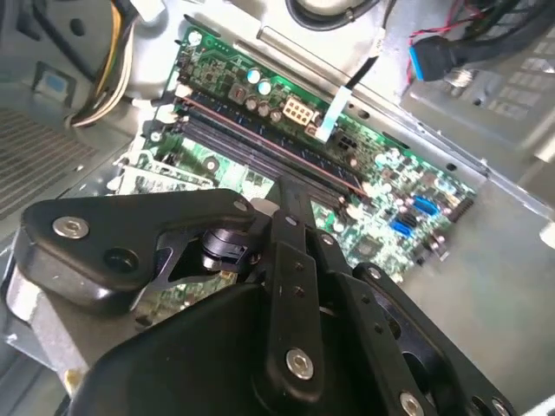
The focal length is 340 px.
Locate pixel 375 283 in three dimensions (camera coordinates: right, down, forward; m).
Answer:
(0.032, 0.025, 0.111)

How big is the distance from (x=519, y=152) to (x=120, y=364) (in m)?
0.146

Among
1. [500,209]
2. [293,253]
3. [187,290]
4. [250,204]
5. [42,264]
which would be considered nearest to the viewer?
[42,264]

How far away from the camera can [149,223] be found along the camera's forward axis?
0.083 meters

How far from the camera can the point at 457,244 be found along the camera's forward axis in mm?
270

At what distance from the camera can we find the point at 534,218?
0.222 metres

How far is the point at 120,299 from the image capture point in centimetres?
6.5

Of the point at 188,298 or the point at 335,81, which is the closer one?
the point at 335,81

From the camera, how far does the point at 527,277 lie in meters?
0.209

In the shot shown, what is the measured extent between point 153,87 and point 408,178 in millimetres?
200

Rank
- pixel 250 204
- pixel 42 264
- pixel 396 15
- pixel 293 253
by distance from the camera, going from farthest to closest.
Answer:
1. pixel 396 15
2. pixel 250 204
3. pixel 293 253
4. pixel 42 264

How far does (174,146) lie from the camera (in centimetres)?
25.0

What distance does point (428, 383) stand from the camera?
8.9 cm

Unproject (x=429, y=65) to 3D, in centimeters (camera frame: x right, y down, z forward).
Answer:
(8.6, -8.0, 19.2)

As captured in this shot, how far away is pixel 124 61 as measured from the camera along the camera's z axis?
0.742ft

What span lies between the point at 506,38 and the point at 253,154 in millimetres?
158

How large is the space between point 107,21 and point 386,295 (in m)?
0.236

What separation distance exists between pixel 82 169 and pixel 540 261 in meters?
0.278

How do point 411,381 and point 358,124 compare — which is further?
point 358,124

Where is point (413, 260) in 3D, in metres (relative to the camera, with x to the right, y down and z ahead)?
(0.118, 0.046, 0.295)

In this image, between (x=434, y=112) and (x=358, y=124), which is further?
(x=358, y=124)

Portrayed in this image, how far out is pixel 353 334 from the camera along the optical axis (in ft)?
0.259

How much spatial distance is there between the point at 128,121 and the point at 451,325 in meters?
0.277
